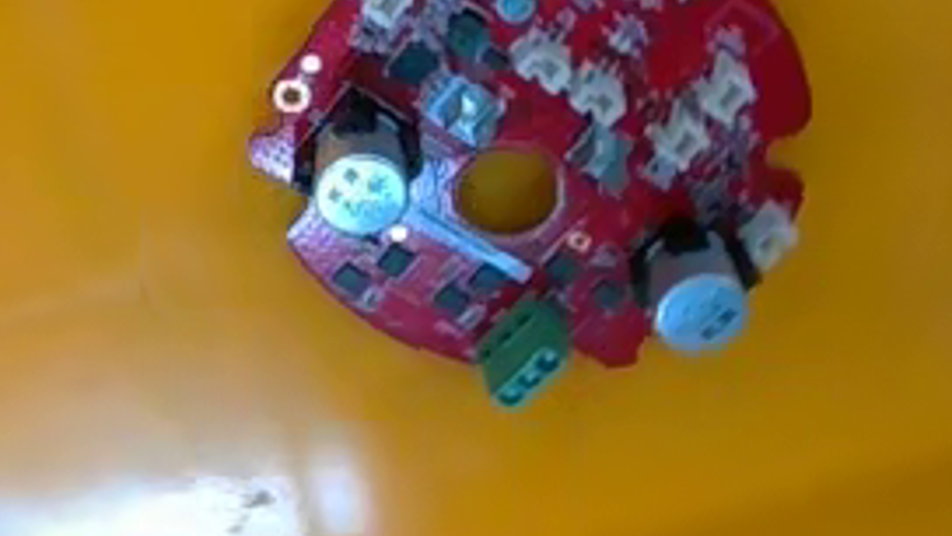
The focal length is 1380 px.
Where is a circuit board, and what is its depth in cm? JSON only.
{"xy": [642, 82], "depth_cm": 22.8}
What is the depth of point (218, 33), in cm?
23.4
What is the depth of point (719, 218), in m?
0.240
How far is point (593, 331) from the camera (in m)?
0.254
